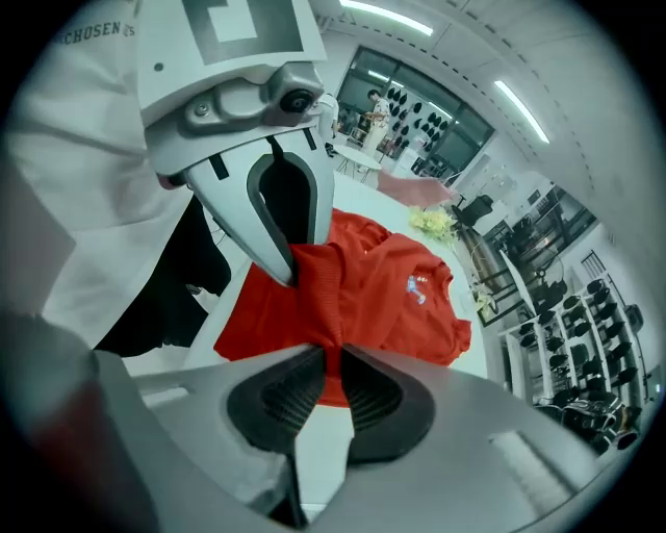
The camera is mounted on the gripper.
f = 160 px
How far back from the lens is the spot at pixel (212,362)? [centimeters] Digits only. 14.6
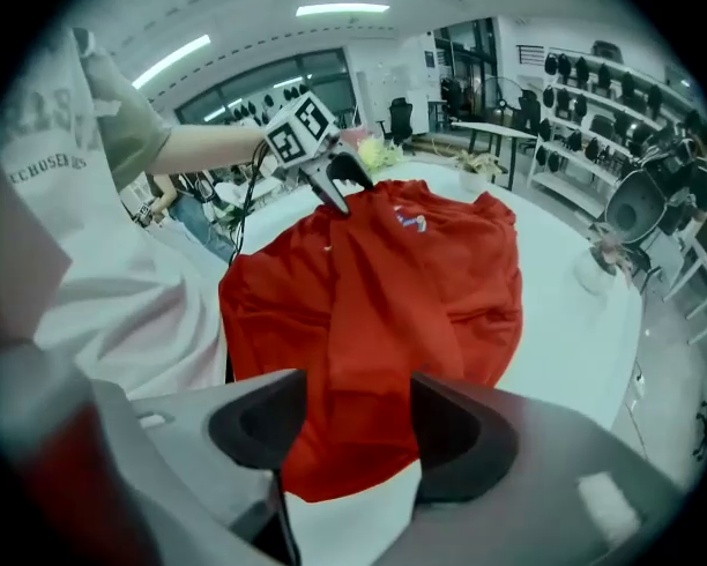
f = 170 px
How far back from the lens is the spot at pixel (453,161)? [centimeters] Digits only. 239.4
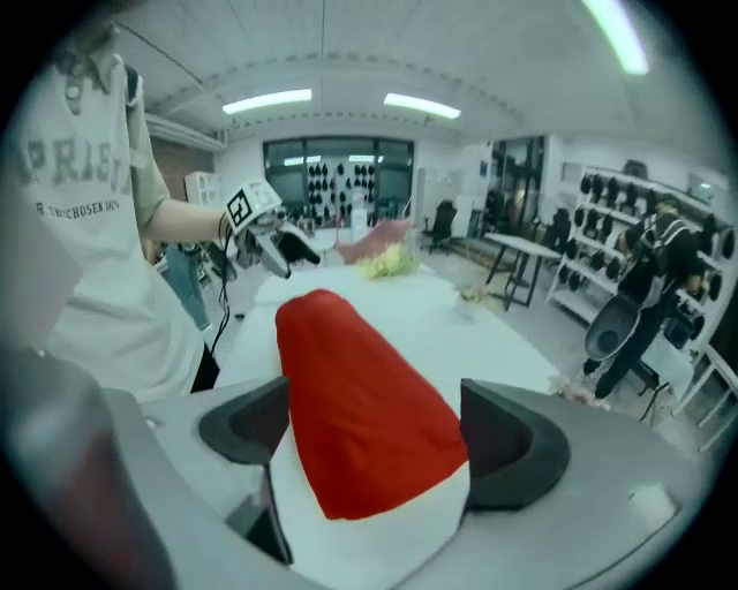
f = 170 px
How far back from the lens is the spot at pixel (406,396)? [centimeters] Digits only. 20.2
